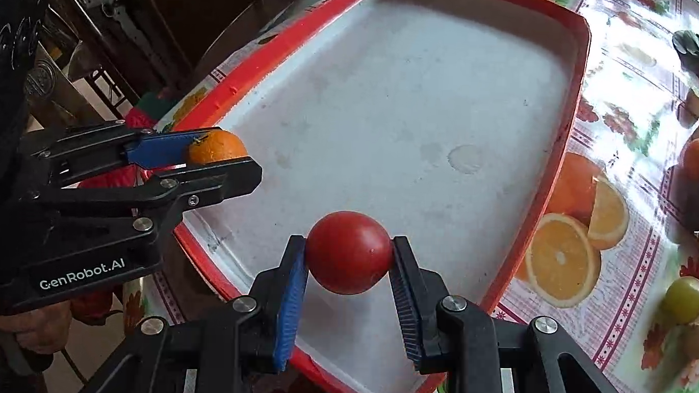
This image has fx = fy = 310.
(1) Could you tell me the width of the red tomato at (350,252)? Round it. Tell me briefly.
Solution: Maybe 3cm.
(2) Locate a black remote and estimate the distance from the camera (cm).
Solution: No black remote in view, so I can't say.
